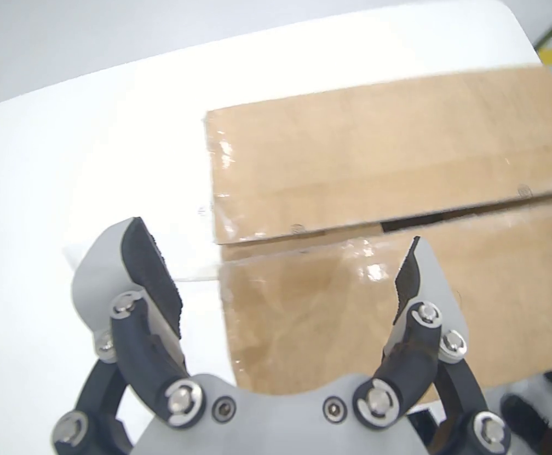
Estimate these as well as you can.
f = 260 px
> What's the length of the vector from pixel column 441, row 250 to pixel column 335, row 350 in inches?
The 3D distance between pixel column 441, row 250 and pixel column 335, row 350 comes to 4.1 inches.
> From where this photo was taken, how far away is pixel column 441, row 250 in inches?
Pixel column 441, row 250 is at a depth of 7.2 inches.
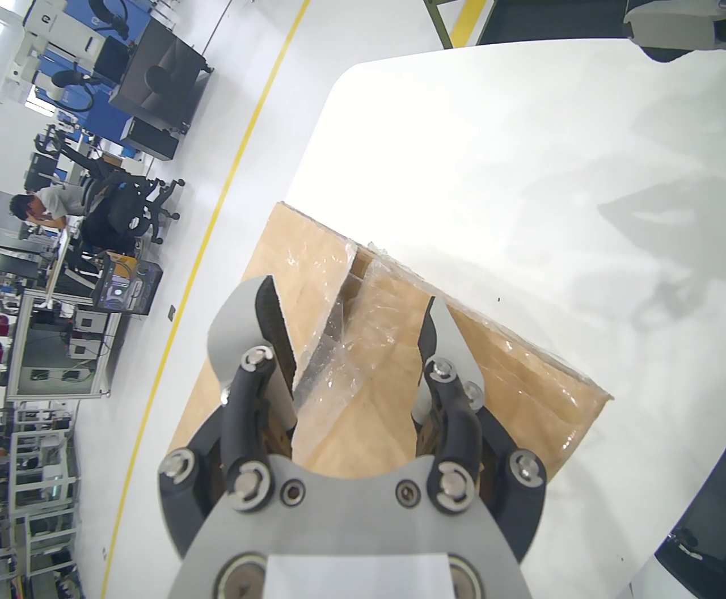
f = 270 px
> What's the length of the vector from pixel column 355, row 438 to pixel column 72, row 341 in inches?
The 3D distance between pixel column 355, row 438 and pixel column 72, row 341 comes to 141.1 inches.
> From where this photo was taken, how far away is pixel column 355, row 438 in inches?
Pixel column 355, row 438 is at a depth of 5.8 inches.
